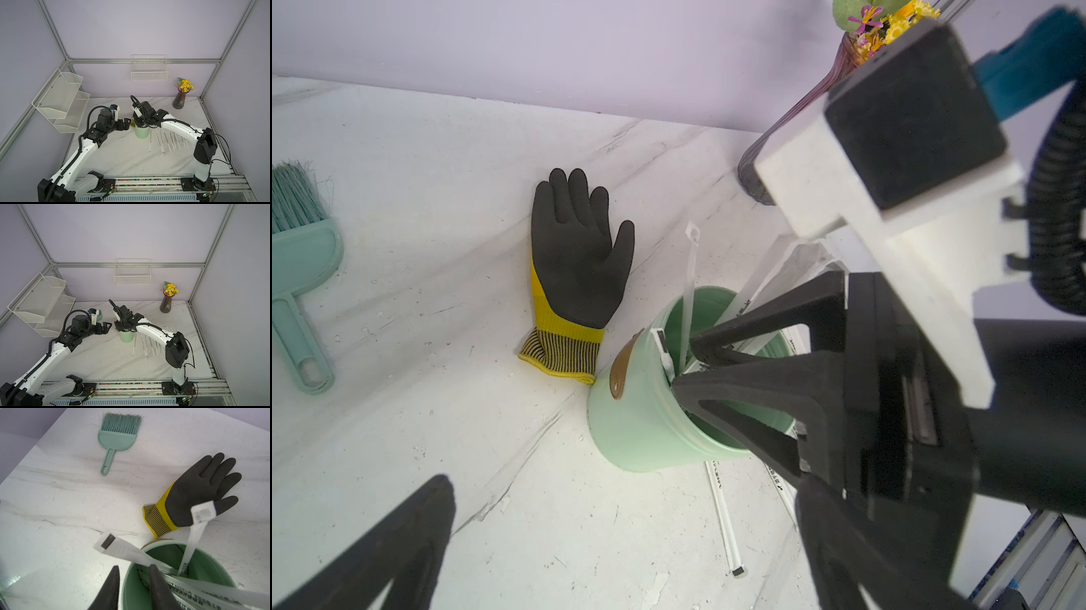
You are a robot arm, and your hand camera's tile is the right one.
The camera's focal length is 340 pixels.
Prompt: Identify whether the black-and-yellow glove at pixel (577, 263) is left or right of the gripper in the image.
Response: left

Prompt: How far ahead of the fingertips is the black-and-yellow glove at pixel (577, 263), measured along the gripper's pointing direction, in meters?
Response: 0.286 m

